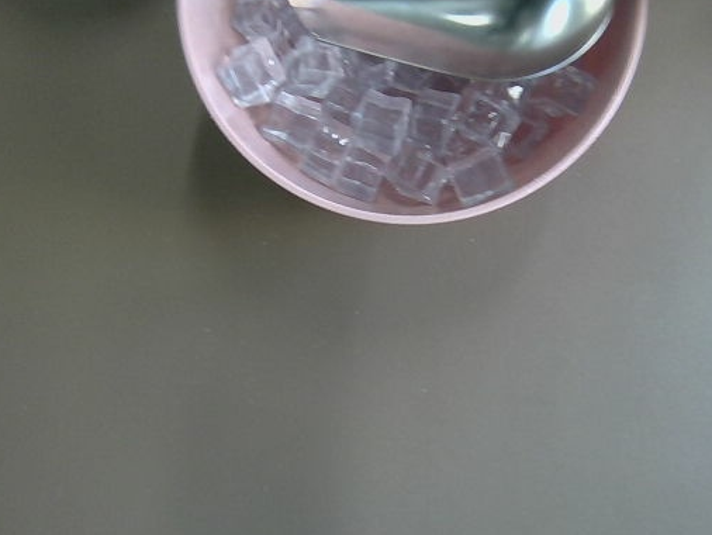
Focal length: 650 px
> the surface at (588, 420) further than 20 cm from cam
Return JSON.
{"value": true}
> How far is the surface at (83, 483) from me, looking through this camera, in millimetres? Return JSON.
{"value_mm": 357}
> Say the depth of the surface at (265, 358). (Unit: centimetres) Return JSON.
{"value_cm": 36}
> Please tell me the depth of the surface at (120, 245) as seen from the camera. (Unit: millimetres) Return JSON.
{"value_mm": 366}
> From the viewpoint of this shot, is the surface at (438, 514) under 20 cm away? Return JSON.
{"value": false}
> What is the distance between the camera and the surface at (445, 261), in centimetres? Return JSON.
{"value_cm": 36}
